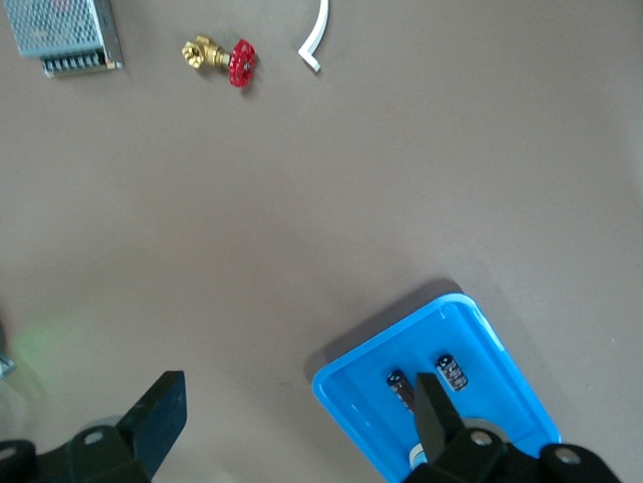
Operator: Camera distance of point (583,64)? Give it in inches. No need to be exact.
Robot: 18
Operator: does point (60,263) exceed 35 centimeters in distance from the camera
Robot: yep
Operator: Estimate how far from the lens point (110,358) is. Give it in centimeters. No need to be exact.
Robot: 59
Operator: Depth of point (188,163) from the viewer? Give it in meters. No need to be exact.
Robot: 0.51
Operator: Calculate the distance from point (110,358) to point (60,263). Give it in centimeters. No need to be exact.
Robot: 16
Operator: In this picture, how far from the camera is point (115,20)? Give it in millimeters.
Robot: 462
